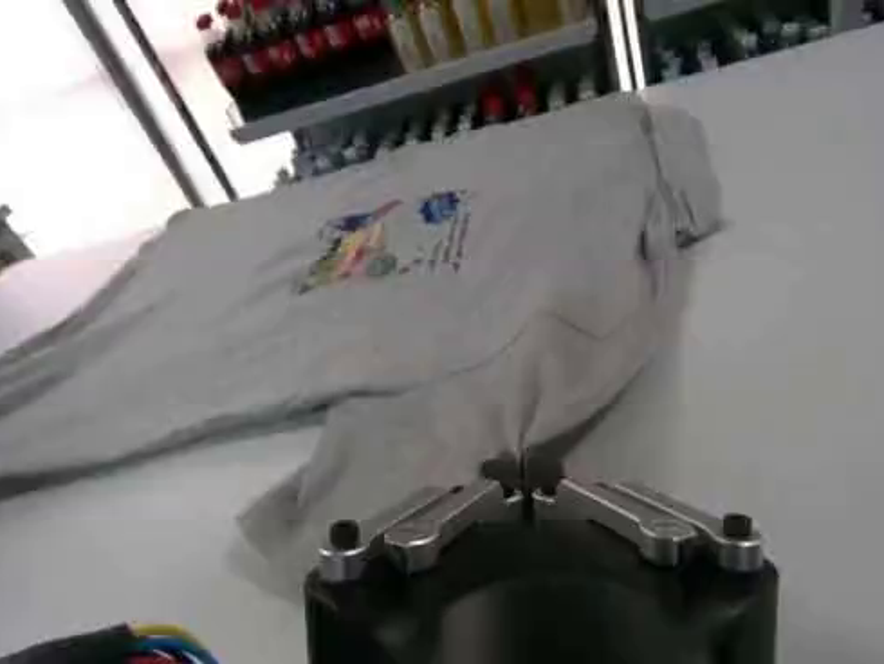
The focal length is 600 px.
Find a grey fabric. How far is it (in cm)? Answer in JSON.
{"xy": [518, 325], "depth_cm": 34.4}
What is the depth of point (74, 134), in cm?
216.1
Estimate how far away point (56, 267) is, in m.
0.73
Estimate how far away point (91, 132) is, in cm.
215.0
